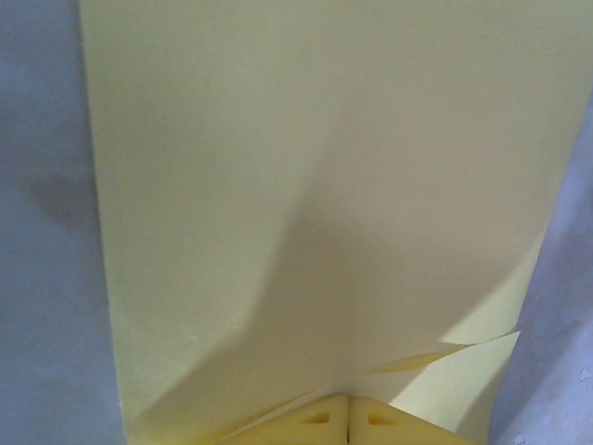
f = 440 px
How much should the claw move across and up or down to aim at the paper at pixel (330, 166)? Measure in cm.
=> 0.3 cm to the left, then 5.5 cm up
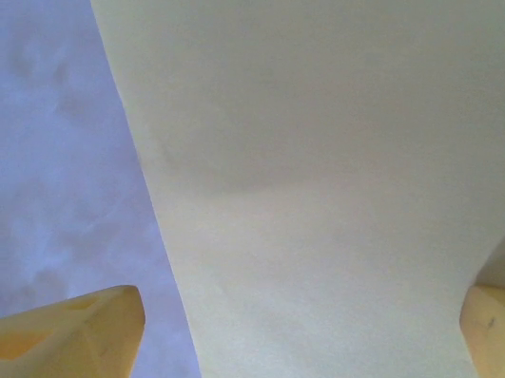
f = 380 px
How much should the claw move across and up or down to aim at the paper at pixel (354, 104)? Measure in cm.
=> 1.1 cm to the right, then 4.6 cm up
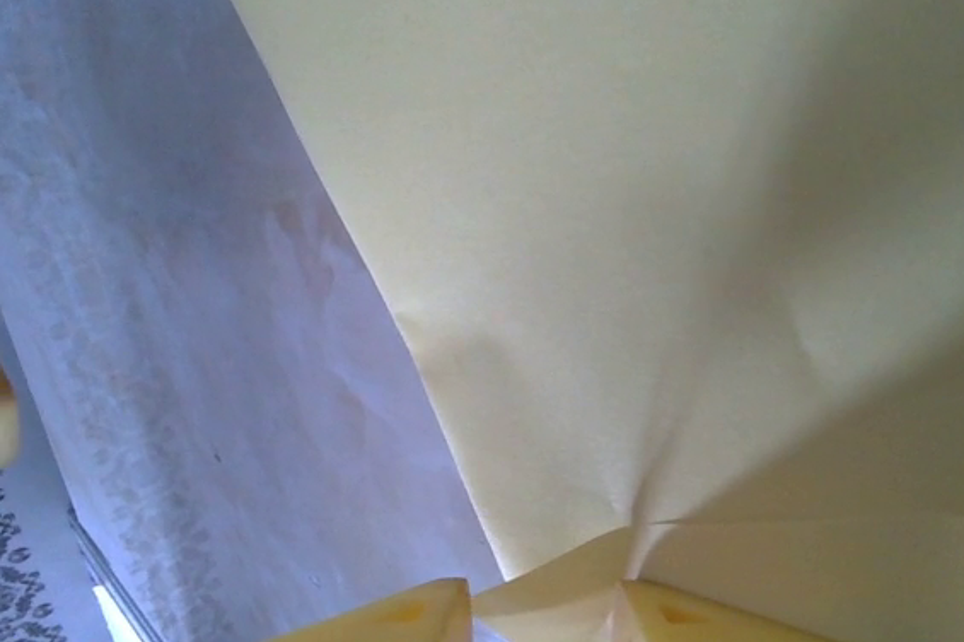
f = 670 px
How much should the claw move across and up or down to aim at the paper at pixel (719, 222)? Measure in cm.
=> 1.6 cm to the right, then 5.6 cm up
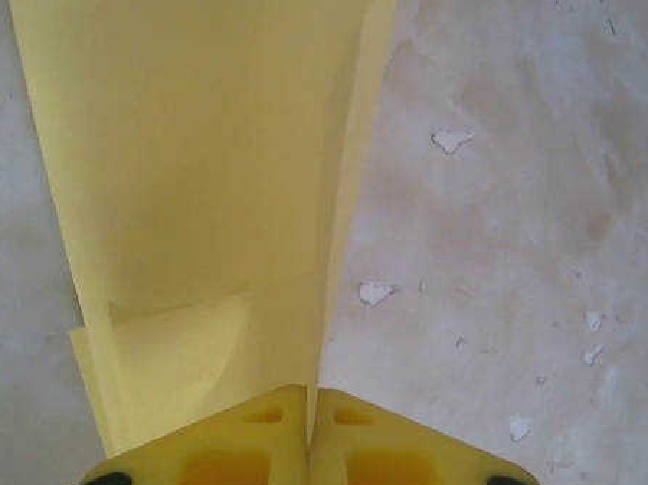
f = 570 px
How much should the claw move across and up or down to aim at the yellow paper at pixel (203, 3)? Measure in cm.
=> 2.4 cm to the left, then 5.8 cm up
